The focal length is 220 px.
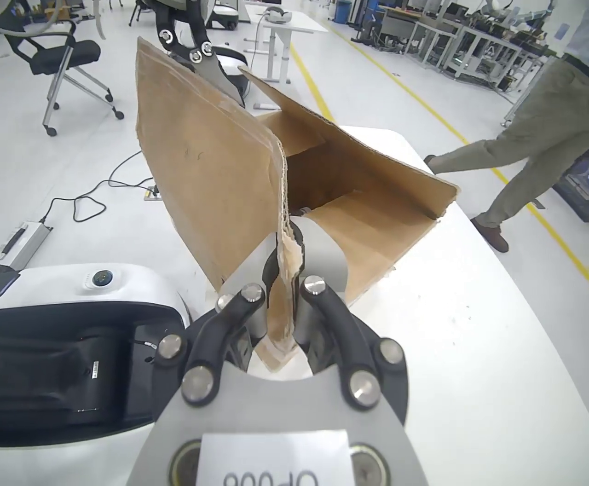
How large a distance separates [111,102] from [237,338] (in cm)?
245.3

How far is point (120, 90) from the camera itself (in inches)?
73.41

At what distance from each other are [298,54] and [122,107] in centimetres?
266.3

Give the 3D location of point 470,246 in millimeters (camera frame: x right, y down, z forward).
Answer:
(397, 21, 453)

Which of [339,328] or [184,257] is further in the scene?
[184,257]

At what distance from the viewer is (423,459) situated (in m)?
0.244

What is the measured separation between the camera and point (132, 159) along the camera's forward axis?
137.5 cm

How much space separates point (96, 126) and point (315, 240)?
7.065 ft

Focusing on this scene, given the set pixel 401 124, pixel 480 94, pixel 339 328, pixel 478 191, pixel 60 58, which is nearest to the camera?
pixel 339 328

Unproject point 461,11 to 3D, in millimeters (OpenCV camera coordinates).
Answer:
(2957, -3766, 3173)

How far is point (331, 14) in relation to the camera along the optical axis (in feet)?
16.146

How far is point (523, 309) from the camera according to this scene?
37.5cm

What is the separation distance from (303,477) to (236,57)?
8.162ft

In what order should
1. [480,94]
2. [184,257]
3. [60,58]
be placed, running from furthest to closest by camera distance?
[480,94] → [60,58] → [184,257]

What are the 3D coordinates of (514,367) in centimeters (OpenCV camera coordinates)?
(36.5, 20.7, 31.4)

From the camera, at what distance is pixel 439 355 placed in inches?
12.52

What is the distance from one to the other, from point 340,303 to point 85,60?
7.124ft

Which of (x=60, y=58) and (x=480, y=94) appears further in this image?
(x=480, y=94)

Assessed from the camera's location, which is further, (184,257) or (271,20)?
(271,20)

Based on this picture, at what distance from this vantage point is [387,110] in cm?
230.5

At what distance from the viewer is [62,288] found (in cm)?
55.1

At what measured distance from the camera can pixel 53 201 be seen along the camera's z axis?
112.3cm

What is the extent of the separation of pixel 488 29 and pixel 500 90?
1.048m
